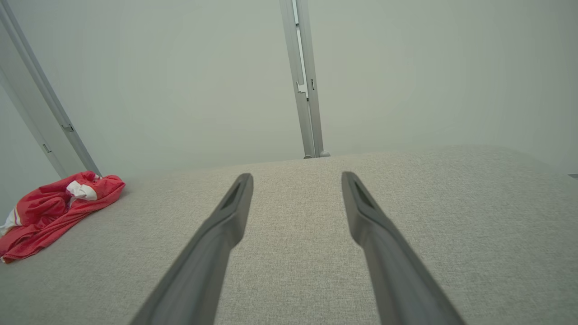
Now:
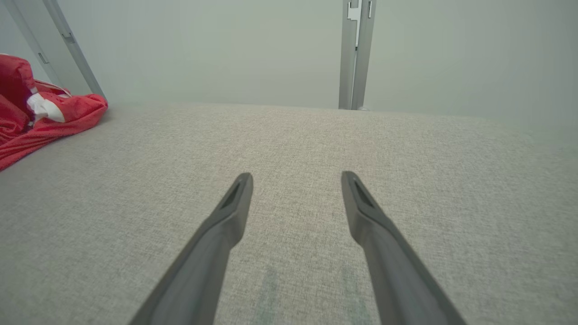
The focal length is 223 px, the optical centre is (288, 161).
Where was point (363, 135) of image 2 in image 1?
[314, 176]
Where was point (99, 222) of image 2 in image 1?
[151, 258]
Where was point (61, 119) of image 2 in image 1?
[94, 197]
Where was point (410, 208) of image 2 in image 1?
[338, 214]
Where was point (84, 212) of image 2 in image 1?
[138, 255]
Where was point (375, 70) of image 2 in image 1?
[326, 124]
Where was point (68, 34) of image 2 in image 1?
[68, 125]
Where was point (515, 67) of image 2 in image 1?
[424, 107]
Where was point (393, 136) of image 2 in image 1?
[332, 174]
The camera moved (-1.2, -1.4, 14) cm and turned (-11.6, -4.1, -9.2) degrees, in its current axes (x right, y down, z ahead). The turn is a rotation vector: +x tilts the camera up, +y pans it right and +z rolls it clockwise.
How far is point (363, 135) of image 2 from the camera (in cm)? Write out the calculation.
In image 1: (314, 176)
Lens distortion: small
Without the rotation = (314, 176) rotated by (11.6, 4.1, 9.2) degrees = (331, 136)
Disparity in x = 331 - 363 = -32 px
Pixels from centre = 331 - 288 = 43 px
Depth = (focal length · move right - pixels from centre · move ahead) / disparity = (223 · (-1.2) - 43 · 14) / (-32) = (-267.6 - 602) / (-32) = -869.6 / (-32) = 27.2 cm
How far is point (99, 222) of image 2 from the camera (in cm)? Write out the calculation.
In image 1: (151, 258)
Lens distortion: small
Without the rotation = (151, 258) rotated by (11.6, 4.1, 9.2) degrees = (170, 186)
Disparity in x = 170 - 99 = 71 px
Pixels from centre = 170 - 288 = -118 px
Depth = (focal length · move right - pixels from centre · move ahead) / disparity = (223 · (-1.2) - (-118) · 14) / 71 = (-267.6 - (-1652)) / 71 = 1384.4 / 71 = 19.5 cm
